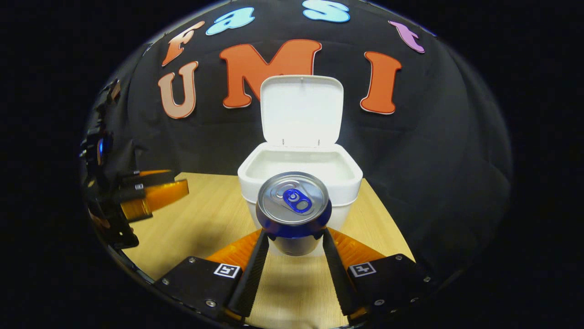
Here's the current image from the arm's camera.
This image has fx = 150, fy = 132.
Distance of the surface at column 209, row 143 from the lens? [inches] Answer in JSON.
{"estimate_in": 23.3}
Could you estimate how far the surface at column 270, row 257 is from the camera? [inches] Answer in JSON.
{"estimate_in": 12.1}
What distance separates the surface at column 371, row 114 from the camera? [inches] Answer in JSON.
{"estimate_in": 17.7}
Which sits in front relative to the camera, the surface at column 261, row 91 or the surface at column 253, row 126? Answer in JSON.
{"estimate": "surface at column 261, row 91"}
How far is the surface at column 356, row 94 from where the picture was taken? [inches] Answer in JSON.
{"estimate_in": 16.1}
